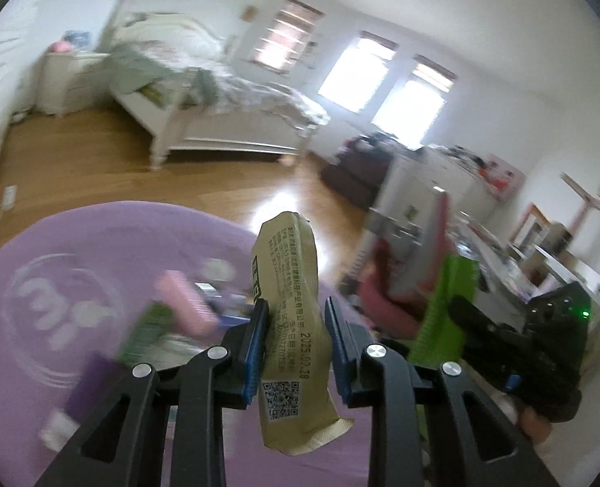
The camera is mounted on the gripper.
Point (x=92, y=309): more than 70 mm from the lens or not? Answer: Yes
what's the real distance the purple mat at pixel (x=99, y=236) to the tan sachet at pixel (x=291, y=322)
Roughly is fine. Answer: 288 mm
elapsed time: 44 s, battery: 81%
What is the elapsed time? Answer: The elapsed time is 44 s.
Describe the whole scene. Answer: A gripper with two dark jaws holds a tan packet with printed text and a square code over a round purple surface scattered with small items. Behind it is a bedroom with a white bed, a wooden floor and bright windows. On the right, another black device is next to something bright green, near cluttered furniture.
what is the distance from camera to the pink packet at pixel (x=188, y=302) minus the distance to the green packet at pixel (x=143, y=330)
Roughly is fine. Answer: 44 mm
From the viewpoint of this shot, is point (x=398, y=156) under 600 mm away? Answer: No
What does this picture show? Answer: A black gripper holds a tan packet above a round purple surface with several small items on it, in a bright bedroom.
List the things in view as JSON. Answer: ["tan packet", "black gripper", "round purple surface", "pink item", "green item", "white bed", "white nightstand", "windows", "wooden floor", "second black robotic device"]
